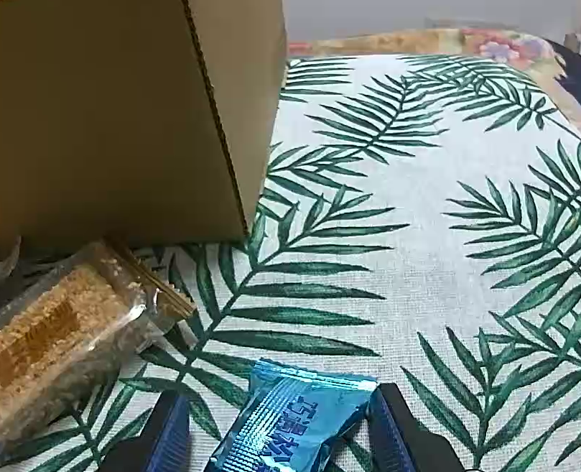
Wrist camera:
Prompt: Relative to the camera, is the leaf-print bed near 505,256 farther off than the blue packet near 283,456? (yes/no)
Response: Yes.

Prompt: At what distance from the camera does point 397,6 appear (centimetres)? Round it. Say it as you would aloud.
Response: One hundred seventy-two centimetres.

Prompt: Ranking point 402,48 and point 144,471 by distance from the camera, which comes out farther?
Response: Point 402,48.

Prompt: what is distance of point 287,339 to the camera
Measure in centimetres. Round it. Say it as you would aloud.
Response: Fifteen centimetres.

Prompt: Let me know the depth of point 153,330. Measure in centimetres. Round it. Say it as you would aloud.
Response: Fourteen centimetres.

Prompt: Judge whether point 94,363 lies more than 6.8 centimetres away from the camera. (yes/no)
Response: Yes.

